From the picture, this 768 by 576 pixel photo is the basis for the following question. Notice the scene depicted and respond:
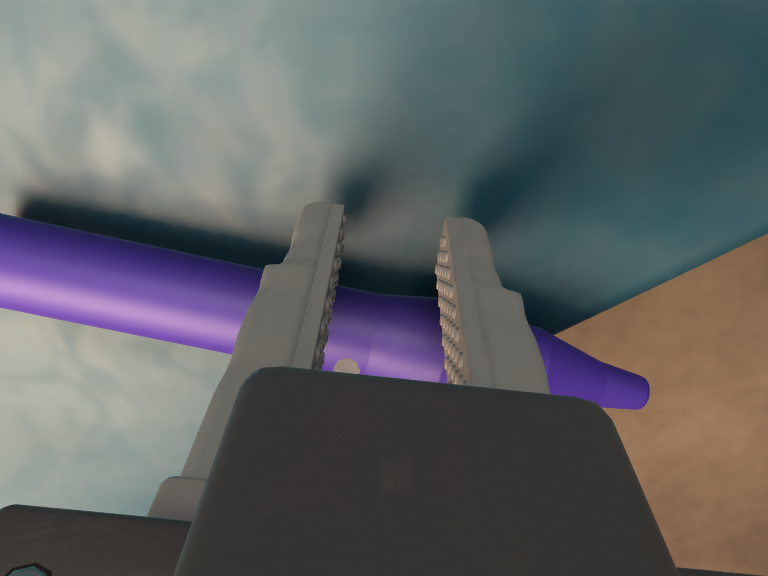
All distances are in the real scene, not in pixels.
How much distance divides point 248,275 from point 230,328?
0.61 inches

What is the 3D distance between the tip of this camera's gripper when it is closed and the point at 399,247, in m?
0.015

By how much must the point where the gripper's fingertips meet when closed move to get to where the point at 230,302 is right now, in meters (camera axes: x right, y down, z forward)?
(-0.043, 0.018, -0.003)

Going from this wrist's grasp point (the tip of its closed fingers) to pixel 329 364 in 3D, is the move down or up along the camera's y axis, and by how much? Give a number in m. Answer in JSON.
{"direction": "down", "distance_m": 0.035}

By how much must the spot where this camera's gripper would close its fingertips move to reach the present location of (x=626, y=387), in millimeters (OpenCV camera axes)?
(69, 43, 11)

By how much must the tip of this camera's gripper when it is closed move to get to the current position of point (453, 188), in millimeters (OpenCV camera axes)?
(17, -14, 4)

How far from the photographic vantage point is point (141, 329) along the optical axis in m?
0.168

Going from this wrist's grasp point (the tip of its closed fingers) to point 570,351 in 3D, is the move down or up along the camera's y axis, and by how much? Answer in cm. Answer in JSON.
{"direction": "down", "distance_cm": 3.2}

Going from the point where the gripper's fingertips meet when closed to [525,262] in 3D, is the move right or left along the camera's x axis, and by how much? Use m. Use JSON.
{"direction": "right", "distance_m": 0.040}

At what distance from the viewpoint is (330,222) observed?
0.152 meters

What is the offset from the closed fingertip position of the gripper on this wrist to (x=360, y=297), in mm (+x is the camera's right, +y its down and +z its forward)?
(-9, 16, 5)

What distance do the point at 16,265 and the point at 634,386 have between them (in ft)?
0.574

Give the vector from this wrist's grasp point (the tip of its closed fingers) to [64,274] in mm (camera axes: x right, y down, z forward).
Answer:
(-87, 10, -7)

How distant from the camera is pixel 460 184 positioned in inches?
6.77

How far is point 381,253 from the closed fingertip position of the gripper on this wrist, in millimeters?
16

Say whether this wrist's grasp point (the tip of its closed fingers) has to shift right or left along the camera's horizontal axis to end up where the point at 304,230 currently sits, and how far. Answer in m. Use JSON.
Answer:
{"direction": "left", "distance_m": 0.021}

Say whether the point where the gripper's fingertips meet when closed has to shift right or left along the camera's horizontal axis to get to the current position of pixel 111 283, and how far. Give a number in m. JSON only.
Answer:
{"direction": "left", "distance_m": 0.074}

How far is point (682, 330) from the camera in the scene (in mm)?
1091

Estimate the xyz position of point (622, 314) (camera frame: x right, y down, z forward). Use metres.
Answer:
(0.420, 0.047, 1.077)
